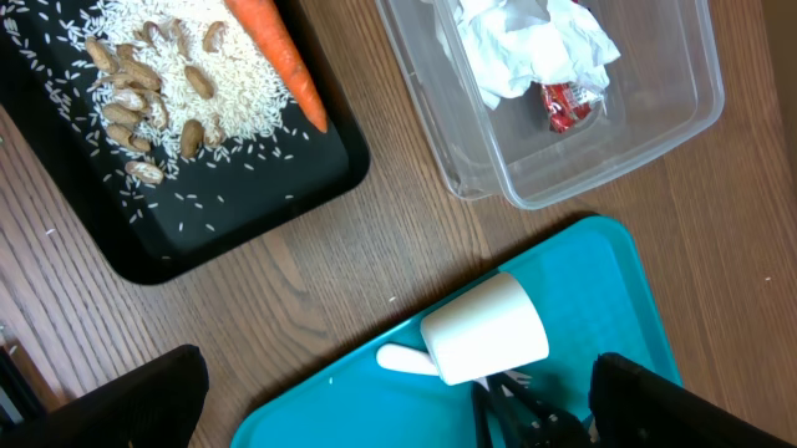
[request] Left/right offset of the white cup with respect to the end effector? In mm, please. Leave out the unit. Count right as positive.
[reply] 69
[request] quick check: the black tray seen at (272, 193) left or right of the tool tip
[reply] left
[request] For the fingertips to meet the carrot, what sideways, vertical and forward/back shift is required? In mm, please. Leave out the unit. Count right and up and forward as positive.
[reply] [-90, 70, 234]
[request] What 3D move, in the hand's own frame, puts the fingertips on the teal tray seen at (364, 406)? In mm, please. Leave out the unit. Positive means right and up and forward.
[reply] [-31, -229, 179]
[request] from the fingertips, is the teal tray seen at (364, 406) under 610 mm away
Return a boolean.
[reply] True
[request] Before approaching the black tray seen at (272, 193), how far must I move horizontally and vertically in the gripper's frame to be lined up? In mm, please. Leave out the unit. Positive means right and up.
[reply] [-99, -45]
